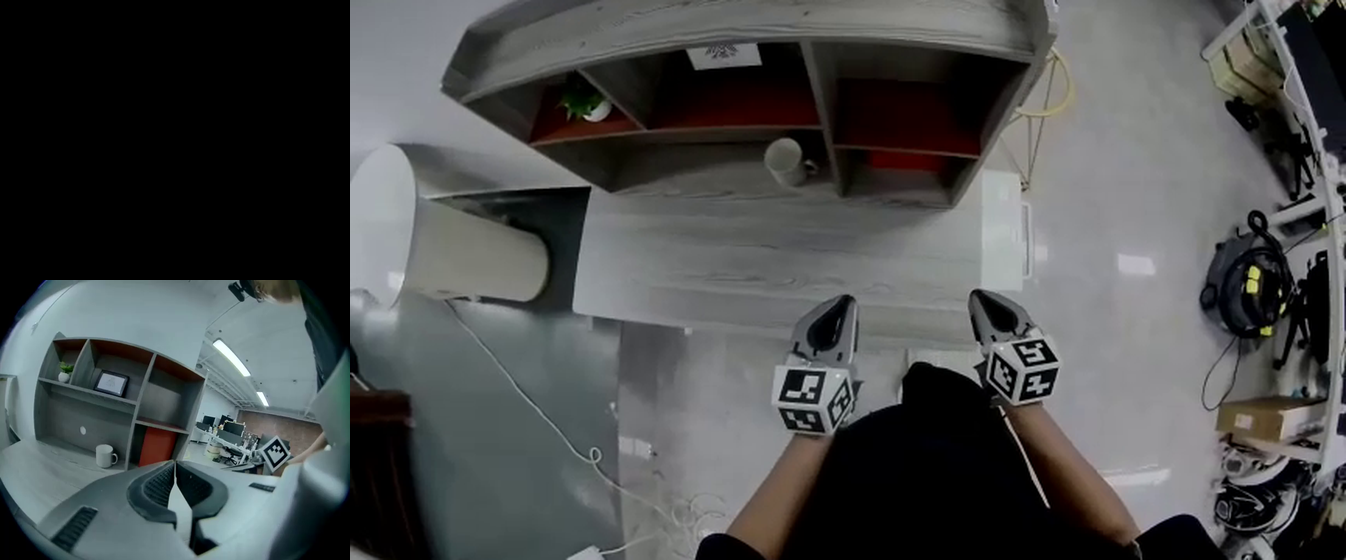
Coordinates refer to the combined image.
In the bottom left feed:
the white mug at (105, 455) observed depth (cm) ... 30.4
closer to viewer the point at (211, 383) vs the book at (158, 447) ... book at (158, 447)
more distant of the point at (177, 409) / the point at (142, 357) ... point at (177, 409)
closer: the point at (140, 381) or the point at (199, 439) ... point at (140, 381)
distance from camera to the point at (204, 454) (cm) ... 267.6
